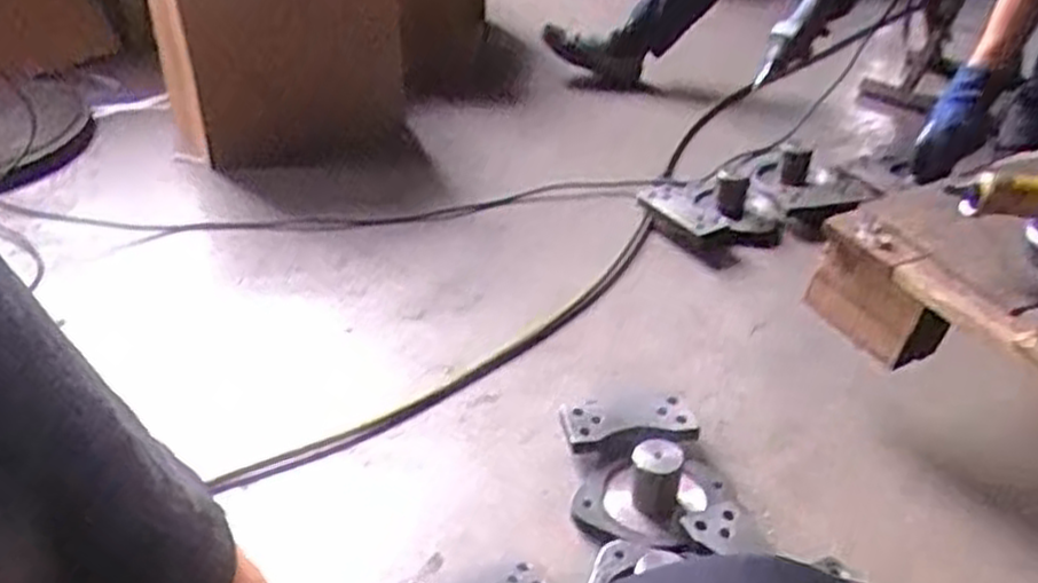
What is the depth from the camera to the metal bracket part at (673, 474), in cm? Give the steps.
Edge pixels: (571, 518), (754, 518)
Actual size across the view ≈ 19.4 cm
Size in the image = 754 - 571 = 183 px
Focal length ≈ 890 px
Distance = focal length * actual size / size in the image = 890 * 19.4 / 183 = 94.3 cm
